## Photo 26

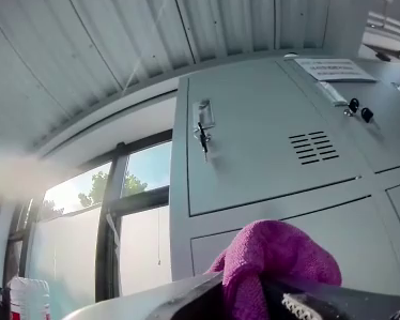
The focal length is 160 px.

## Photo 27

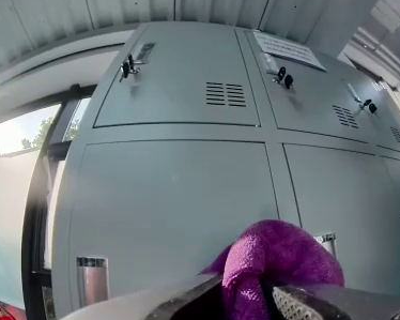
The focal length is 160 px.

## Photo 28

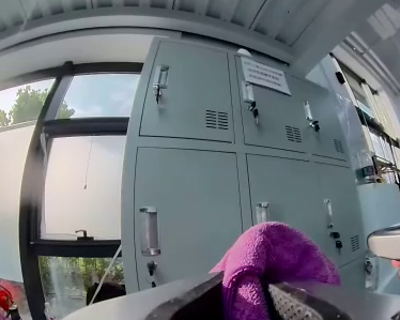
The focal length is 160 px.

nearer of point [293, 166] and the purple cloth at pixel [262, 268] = the purple cloth at pixel [262, 268]
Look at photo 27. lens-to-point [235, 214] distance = 175 millimetres
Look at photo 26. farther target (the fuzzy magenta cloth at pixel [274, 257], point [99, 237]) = point [99, 237]
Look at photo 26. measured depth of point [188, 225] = 202 millimetres
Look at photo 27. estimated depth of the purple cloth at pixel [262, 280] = 73 millimetres
